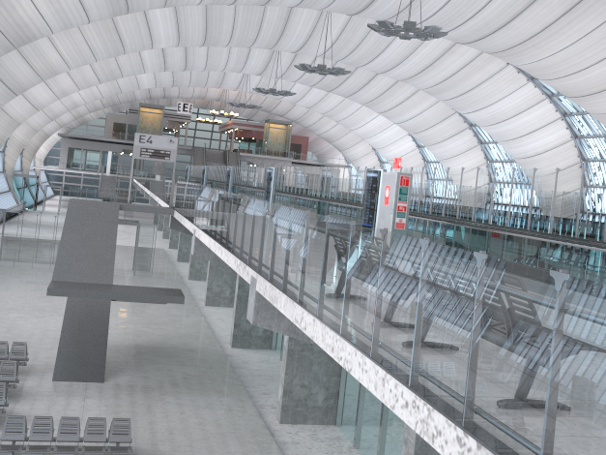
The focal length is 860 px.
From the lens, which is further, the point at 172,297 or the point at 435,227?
the point at 172,297

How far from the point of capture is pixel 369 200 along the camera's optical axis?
1946cm

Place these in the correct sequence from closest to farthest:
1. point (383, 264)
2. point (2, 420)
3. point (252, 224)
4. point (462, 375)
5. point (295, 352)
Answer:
point (462, 375), point (383, 264), point (252, 224), point (2, 420), point (295, 352)

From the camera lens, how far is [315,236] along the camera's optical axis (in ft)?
30.5

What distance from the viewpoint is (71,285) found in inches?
962

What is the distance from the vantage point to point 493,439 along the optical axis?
186 inches

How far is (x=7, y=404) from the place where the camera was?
21564 mm

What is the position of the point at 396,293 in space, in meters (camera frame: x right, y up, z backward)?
(0.72, -0.50, -6.53)

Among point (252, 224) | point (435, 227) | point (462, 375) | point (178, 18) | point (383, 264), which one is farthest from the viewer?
point (178, 18)

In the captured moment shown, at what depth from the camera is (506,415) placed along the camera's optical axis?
4596mm

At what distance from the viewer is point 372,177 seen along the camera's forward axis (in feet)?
63.7

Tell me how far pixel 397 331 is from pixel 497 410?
178 cm

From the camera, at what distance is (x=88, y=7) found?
44.7 metres

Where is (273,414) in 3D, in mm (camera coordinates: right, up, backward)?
(-807, -5176, -24237)

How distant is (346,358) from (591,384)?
161 inches

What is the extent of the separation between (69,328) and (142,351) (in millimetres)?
3167

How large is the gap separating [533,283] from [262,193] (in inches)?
1463

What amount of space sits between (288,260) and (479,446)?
586 centimetres

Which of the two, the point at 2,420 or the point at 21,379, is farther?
the point at 21,379

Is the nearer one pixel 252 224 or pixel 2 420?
pixel 252 224

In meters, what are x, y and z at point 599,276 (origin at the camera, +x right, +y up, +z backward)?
(4.30, -0.71, -12.18)

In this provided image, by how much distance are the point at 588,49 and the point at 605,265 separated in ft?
131

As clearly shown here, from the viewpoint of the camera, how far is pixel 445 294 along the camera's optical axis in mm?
5586
